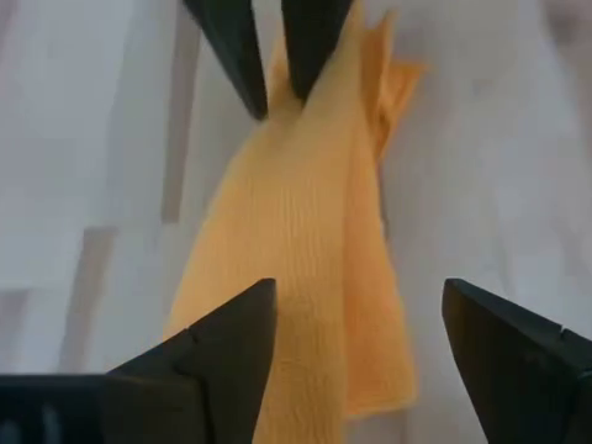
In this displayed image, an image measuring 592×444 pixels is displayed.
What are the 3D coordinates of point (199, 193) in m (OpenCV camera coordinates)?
(-0.045, -0.013, 0.189)

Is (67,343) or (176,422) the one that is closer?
(176,422)

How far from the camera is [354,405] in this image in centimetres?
13.2

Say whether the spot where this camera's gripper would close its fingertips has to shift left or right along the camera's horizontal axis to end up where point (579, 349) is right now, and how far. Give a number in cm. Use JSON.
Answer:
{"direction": "right", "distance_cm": 2.9}

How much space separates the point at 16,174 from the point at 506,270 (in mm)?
236

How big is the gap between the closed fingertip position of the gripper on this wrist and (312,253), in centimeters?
3.0

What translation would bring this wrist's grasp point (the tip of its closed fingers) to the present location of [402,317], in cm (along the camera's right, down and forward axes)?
(2.3, 1.7, 4.2)

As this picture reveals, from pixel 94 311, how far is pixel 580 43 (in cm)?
26.5

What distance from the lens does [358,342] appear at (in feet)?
0.452

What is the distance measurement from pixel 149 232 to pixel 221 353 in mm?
131

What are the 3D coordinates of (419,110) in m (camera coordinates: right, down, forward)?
(0.060, -0.054, 0.191)

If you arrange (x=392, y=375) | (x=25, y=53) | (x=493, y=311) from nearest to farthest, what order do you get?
(x=493, y=311), (x=392, y=375), (x=25, y=53)

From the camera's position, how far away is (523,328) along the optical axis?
0.230 feet

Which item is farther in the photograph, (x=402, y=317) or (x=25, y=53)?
(x=25, y=53)

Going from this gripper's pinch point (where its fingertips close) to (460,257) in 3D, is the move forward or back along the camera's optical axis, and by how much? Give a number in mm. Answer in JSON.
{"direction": "forward", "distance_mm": 50}

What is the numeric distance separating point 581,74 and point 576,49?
17 millimetres

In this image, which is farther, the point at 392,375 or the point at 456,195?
the point at 456,195

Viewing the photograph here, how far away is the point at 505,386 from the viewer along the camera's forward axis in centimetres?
7.4

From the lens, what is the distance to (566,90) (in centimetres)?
18.4

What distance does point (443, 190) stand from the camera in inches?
6.75

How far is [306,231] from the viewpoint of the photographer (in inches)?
5.42

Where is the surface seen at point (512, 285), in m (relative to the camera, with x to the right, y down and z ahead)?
(0.085, 0.025, 0.151)

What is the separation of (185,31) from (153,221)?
12.2 centimetres

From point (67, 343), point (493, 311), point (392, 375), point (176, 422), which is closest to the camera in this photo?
point (176, 422)

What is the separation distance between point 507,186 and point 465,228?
28 millimetres

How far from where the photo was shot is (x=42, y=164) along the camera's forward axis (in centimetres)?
21.0

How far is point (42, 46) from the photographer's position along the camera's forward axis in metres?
0.248
